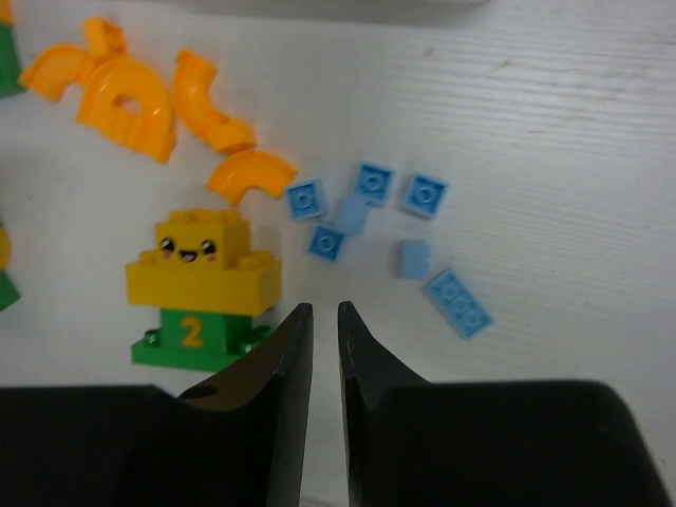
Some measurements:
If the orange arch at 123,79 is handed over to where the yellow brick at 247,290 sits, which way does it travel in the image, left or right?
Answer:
right
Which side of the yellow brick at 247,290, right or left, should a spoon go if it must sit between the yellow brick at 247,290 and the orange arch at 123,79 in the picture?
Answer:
left
